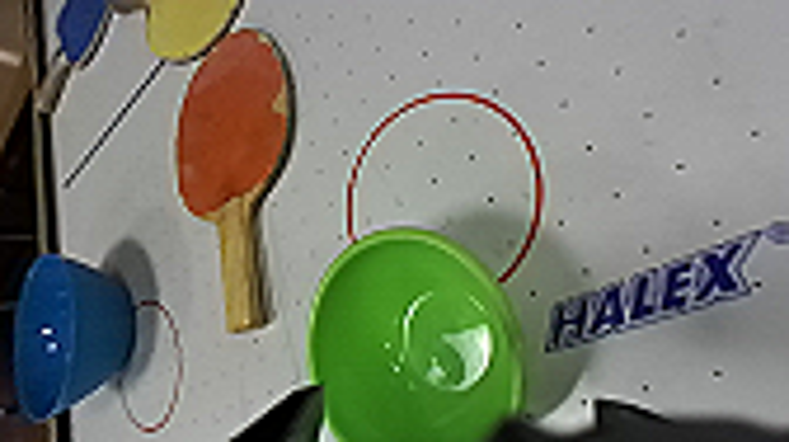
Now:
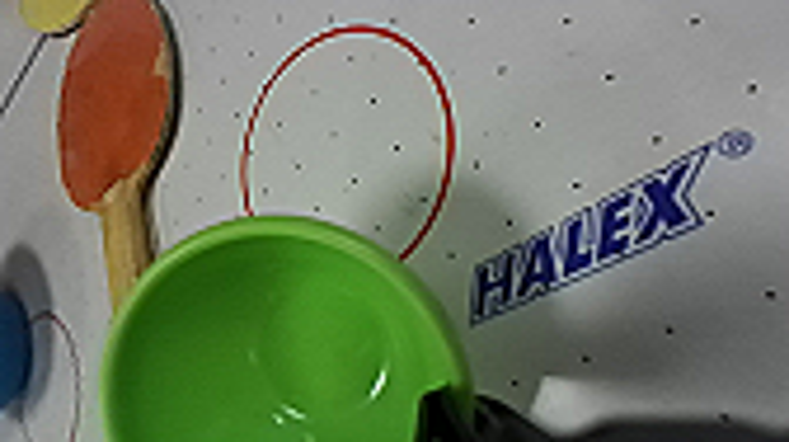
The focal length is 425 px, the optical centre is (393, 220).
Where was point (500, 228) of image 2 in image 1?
[577, 275]
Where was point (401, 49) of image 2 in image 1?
[501, 119]
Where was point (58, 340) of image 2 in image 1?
[161, 325]
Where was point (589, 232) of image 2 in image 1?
[654, 288]
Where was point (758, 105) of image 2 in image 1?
out of view
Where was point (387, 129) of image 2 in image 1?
[483, 182]
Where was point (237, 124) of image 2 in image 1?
[345, 160]
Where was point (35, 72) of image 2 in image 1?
[152, 92]
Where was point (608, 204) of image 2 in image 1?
[671, 268]
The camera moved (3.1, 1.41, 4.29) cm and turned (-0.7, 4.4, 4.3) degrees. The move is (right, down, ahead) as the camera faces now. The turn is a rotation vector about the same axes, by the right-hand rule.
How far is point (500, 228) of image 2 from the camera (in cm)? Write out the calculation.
In image 1: (577, 275)
Lens distortion: small
Without the rotation = (577, 275) rotated by (0.7, -4.4, -4.3) degrees = (542, 256)
Disparity in x = 542 - 500 = 42 px
Pixels from centre = 542 - 393 = 149 px
Depth = (focal length * move right - pixels from centre * move ahead) / disparity = (425 * 3.1 - 149 * 4.29) / 42 = (1317.5 - 639.21) / 42 = 678.29 / 42 = 16.1 cm
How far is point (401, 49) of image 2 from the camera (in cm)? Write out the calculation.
In image 1: (501, 119)
Lens distortion: small
Without the rotation = (501, 119) rotated by (0.7, -4.4, -4.3) degrees = (459, 109)
Disparity in y = 109 - 49 = 60 px
Pixels from centre = 109 - 220 = -111 px
Depth = (focal length * move down - pixels from centre * move ahead) / disparity = (425 * 1.41 - (-111) * 4.29) / 60 = (599.25 - (-476.19)) / 60 = 1075.44 / 60 = 17.9 cm
